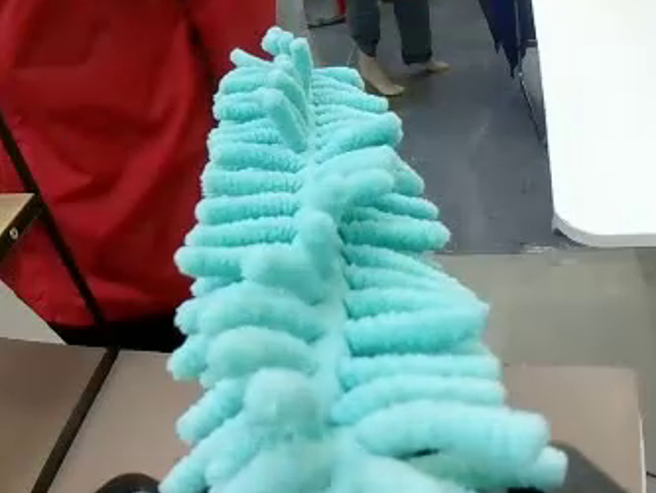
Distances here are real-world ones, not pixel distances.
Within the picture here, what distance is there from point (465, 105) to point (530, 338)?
109.1cm

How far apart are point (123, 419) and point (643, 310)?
1.405 metres

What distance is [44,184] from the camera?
0.671m

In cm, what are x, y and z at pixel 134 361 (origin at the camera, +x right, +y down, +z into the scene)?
(-15.5, 9.5, 55.4)

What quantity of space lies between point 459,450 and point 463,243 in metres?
1.835

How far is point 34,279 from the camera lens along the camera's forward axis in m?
0.795

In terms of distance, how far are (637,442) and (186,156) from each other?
0.491 metres

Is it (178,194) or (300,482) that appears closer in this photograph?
(300,482)

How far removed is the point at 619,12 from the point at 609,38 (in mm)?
90

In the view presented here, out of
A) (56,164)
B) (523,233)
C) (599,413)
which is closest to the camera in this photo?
(599,413)

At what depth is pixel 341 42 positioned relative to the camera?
296.3cm

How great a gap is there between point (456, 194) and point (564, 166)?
141.5 centimetres

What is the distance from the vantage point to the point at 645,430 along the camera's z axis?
1.337 meters

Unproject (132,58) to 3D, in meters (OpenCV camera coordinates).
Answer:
(-0.182, -0.174, 0.628)

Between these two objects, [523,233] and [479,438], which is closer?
[479,438]

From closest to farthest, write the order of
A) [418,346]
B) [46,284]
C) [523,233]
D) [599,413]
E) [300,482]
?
[300,482]
[418,346]
[599,413]
[46,284]
[523,233]

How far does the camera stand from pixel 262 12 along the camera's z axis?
642 millimetres

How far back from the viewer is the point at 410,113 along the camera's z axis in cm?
244.7

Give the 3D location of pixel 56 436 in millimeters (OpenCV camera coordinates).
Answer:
(-205, 148, 501)

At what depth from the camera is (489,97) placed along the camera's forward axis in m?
2.446

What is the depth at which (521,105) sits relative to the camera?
2377 mm

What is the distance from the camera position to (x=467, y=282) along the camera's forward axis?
5.815 feet

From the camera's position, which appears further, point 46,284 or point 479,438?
point 46,284
